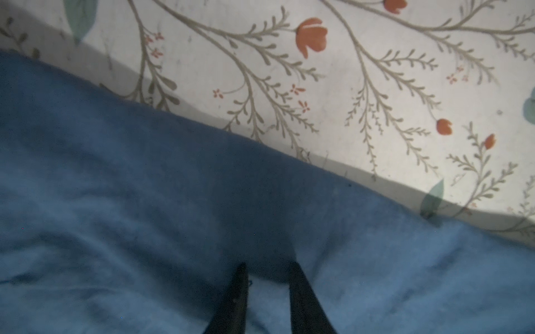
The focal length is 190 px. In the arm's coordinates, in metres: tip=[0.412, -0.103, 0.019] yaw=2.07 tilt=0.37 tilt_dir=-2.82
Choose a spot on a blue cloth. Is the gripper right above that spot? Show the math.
Blue cloth: pixel (142, 199)
Spot straight below the gripper: (266, 275)
Error right in the image ≈ -0.055 m
Error up in the image ≈ 0.038 m
Image right, in the arm's axes = (cos(yaw), sin(yaw)) = (cos(2.07), sin(2.07)) = (-0.479, 0.878)
Image up, in the arm's axes = (-sin(yaw), cos(yaw)) = (-0.878, -0.479)
Move = error right × image right + error up × image up = -0.055 × (-0.479, 0.878) + 0.038 × (-0.878, -0.479) = (-0.007, -0.066) m
Goal = tip + move = (0.412, -0.103) + (-0.007, -0.066) = (0.405, -0.169) m
Length of the move = √((-0.007)² + (-0.066)²) = 0.066 m
Lined up (within 0.02 m)? 0.066 ≥ 0.02, so no
